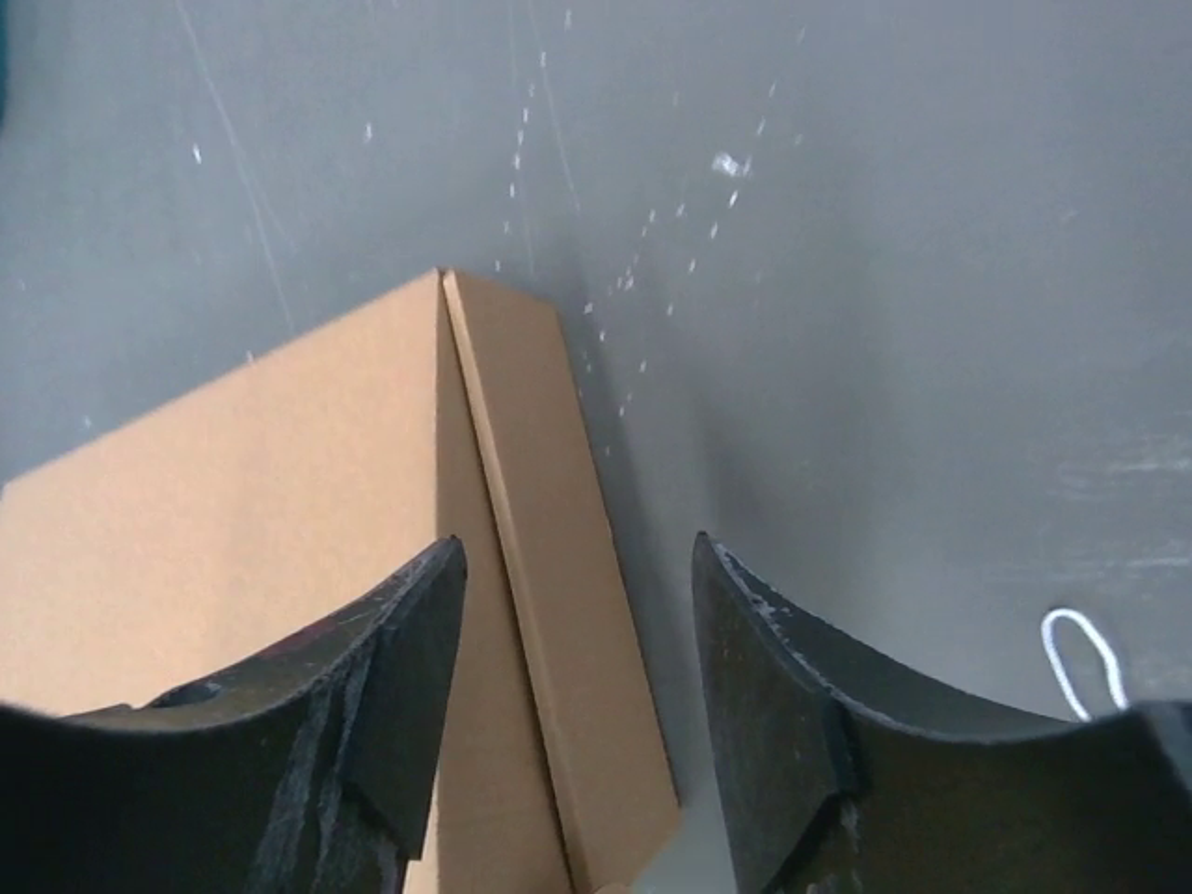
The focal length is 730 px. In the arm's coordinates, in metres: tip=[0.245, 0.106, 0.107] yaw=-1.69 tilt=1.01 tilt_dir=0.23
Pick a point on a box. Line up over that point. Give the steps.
Box: at (237, 513)
Spot straight below the gripper: (724, 529)
Offset right in the picture ≈ -0.128 m
Offset up in the picture ≈ 0.005 m
Picture right, in the arm's axes = (cos(yaw), sin(yaw)) = (cos(-1.69), sin(-1.69)) = (-0.119, -0.993)
Picture up, in the arm's axes = (-sin(yaw), cos(yaw)) = (0.993, -0.119)
Move = offset right · picture right + offset up · picture up = -0.128 · (-0.119, -0.993) + 0.005 · (0.993, -0.119) = (0.020, 0.127) m
New position = tip + move = (0.245, 0.106) + (0.020, 0.127) = (0.265, 0.233) m
Distance to move = √(0.020² + 0.127²) = 0.129 m
Lined up already (within 0.02 m)? 0.129 ≥ 0.02, so no
